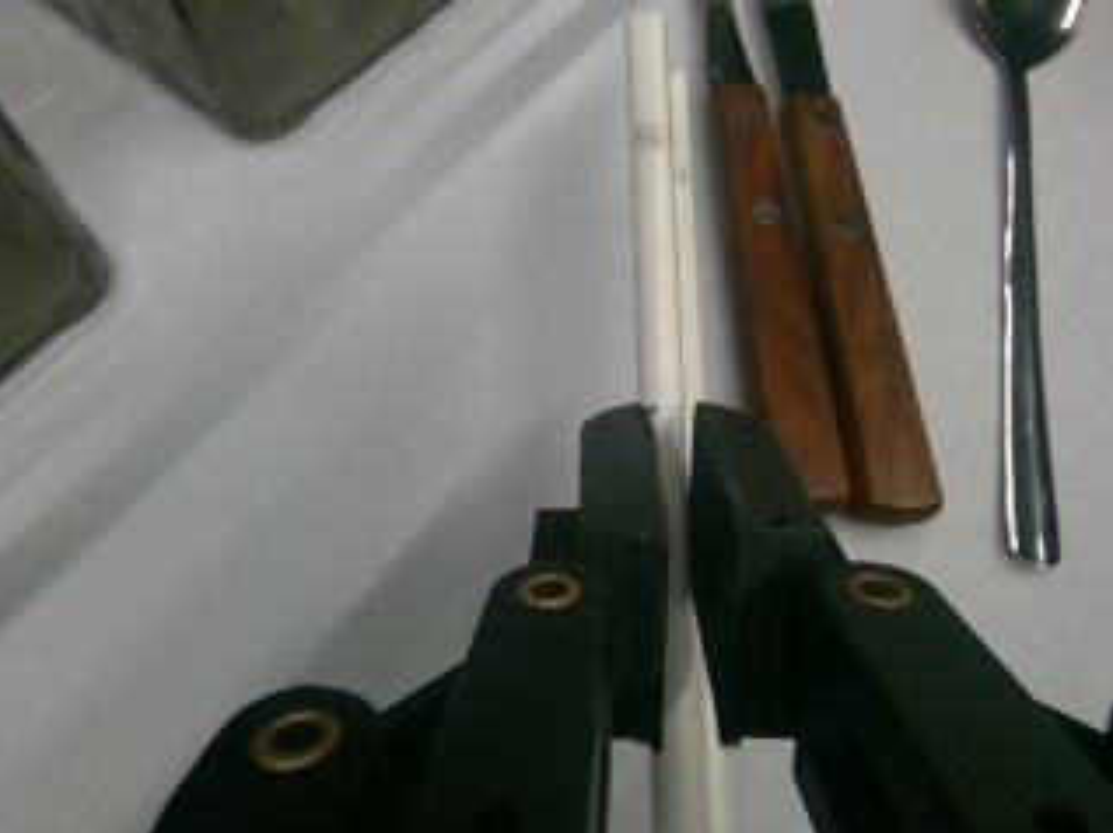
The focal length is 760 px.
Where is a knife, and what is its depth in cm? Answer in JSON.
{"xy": [785, 376], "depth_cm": 13.9}
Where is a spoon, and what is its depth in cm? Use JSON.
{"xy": [1027, 502], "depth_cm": 14.7}
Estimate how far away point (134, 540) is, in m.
0.124
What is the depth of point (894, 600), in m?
0.066
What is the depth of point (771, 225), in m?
0.152
